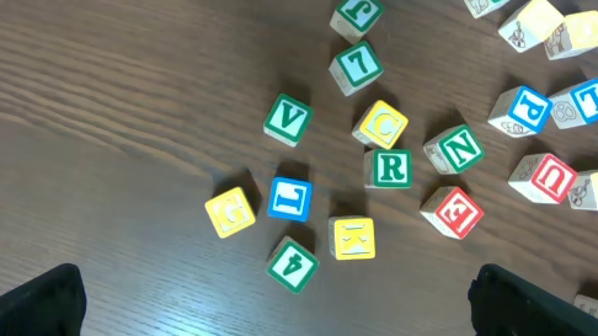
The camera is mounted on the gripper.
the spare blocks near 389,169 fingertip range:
9.3 in.
